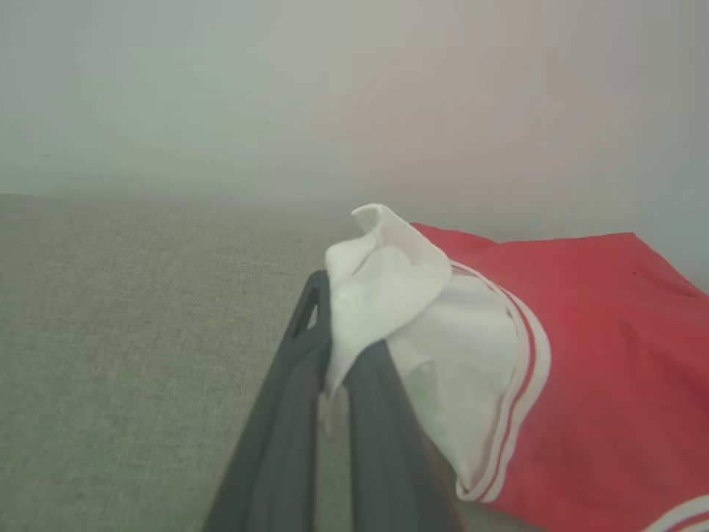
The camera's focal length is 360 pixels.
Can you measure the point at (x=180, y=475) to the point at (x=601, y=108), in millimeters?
It comes to 496 mm.
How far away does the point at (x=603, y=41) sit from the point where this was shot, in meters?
About 0.346 m from the camera.
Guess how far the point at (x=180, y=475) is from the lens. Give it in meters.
Estimated at 0.160 m.
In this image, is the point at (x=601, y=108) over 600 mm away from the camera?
no
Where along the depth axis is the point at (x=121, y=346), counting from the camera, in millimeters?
Close to 198 mm.
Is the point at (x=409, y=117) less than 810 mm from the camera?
yes
